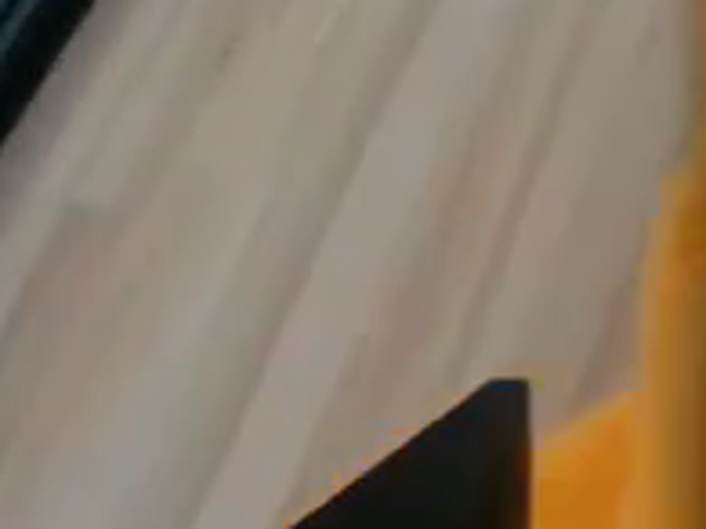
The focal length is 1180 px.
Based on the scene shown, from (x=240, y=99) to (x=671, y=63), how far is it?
13.8cm

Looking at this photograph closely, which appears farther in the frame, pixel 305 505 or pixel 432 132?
pixel 432 132

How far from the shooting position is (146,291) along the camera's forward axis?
1.193 feet

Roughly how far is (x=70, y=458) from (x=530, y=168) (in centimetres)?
14.9

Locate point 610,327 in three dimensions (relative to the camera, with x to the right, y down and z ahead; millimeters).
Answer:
(66, 16, 296)

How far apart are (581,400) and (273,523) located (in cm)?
8.4

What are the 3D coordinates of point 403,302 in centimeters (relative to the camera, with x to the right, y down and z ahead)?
(1.5, 1.0, 32.5)

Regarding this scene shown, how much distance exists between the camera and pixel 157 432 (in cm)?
33.8

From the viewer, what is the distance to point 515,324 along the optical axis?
308 mm

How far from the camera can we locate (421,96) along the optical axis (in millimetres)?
358

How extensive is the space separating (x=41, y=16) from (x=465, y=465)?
1.219ft

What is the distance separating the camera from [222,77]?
39.4 cm

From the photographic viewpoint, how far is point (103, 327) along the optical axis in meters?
0.363

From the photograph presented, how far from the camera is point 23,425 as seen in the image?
35.8cm

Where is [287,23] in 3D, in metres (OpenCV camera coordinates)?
(-0.019, -0.079, 0.395)

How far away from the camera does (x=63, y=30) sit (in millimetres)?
430

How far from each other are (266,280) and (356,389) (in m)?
0.048

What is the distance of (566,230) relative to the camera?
31.5 cm
